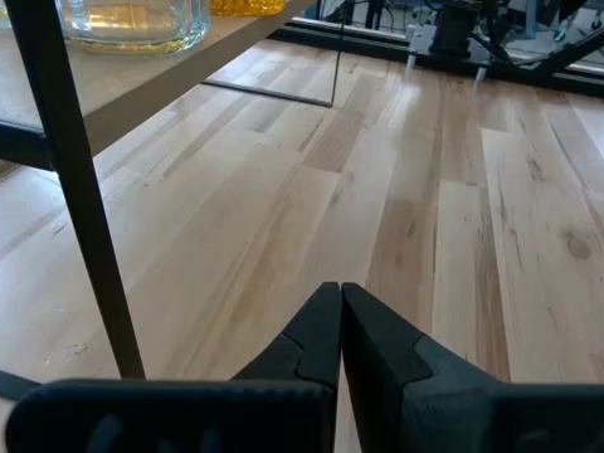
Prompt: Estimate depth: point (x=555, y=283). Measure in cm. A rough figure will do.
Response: 28 cm

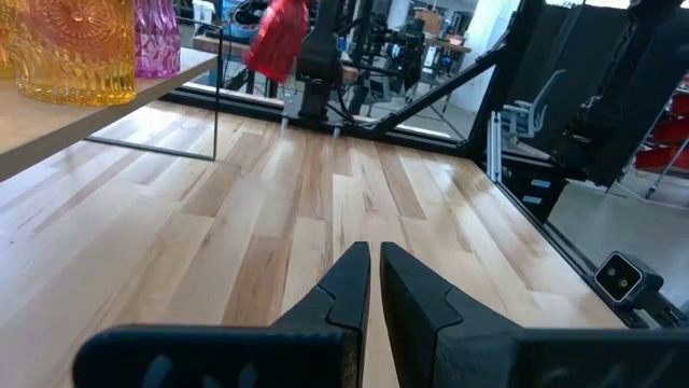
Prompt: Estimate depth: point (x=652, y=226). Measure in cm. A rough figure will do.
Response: 326 cm

